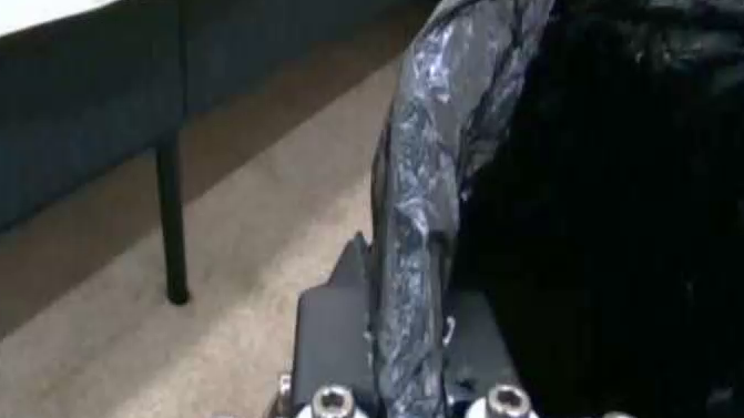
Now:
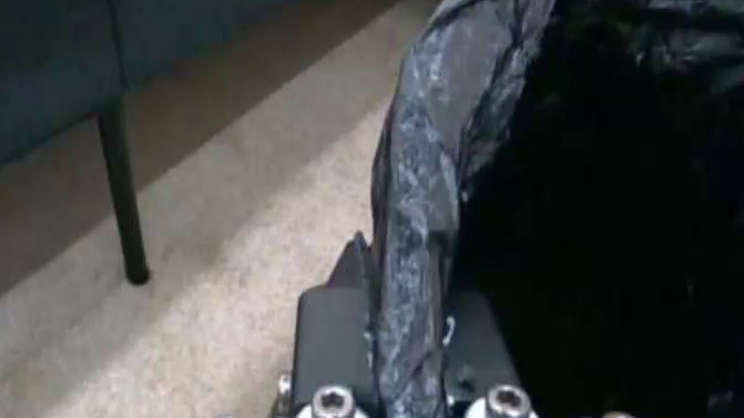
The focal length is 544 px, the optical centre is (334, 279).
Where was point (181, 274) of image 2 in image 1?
[220, 298]
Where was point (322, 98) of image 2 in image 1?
[352, 131]
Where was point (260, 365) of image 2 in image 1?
hidden
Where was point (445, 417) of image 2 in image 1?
on the gripper
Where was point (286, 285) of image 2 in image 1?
hidden
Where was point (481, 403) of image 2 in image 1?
on the gripper
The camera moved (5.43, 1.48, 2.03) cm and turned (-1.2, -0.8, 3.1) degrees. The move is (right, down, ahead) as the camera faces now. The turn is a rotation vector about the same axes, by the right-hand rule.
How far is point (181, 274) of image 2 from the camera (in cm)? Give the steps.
Same point in image 1: (220, 298)
Lens distortion: small
Without the rotation = (220, 298) rotated by (1.2, 0.8, -3.1) degrees = (229, 292)
Parallax in x = 229 − 181 = 48 px
Pixels from centre = 229 − 334 = -105 px
Depth = (focal length × move right − pixels from centre × move ahead) / parallax = (544 × 5.43 − (-105) × 2.03) / 48 = (2953.92 − (-213.15)) / 48 = 3167.07 / 48 = 66.0 cm
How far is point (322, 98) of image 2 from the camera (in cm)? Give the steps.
Same point in image 1: (352, 131)
Lens distortion: small, but non-square pixels can throw off triangulation
Depth ≈ 92.9 cm
